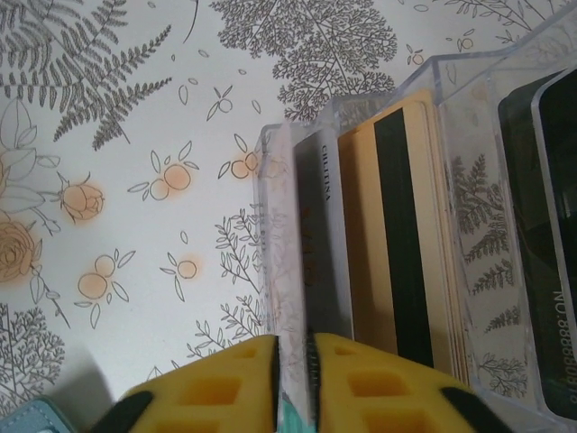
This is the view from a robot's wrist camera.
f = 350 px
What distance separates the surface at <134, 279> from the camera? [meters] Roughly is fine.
0.16 meters

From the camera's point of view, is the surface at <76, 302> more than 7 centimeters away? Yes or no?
yes

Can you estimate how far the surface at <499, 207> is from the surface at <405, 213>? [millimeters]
98 millimeters

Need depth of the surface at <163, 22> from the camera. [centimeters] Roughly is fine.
18 centimeters

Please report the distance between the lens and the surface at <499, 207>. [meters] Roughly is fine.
0.17 meters

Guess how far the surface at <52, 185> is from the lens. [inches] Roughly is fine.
6 inches

